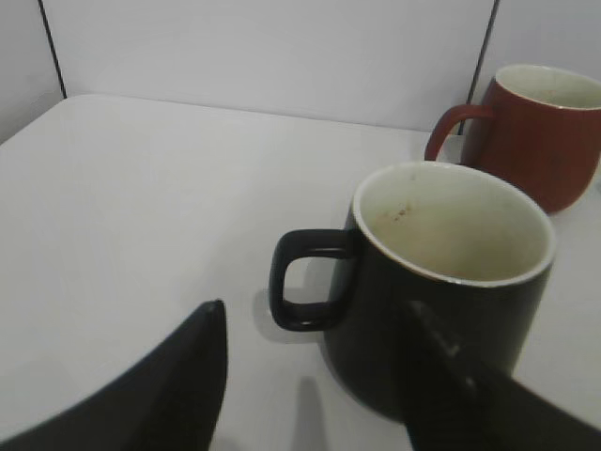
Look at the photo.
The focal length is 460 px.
Give me the range from the camera to the surface at x=391, y=56.
Maybe 40.8 cm.
What's the 3D distance the surface at x=195, y=135 to the surface at x=442, y=37?
Roughly 22.7 cm in a straight line.
Quick one: depth of the surface at x=66, y=17?
Its depth is about 42.3 cm.
Which one's further back, the surface at x=300, y=368 or the surface at x=442, y=37?
It's the surface at x=442, y=37.
From where the camera is, is the surface at x=555, y=195 the more distant one compared to the surface at x=446, y=108? (Y/N)
N
Find the depth of the surface at x=195, y=135.
That's 40.3 cm.
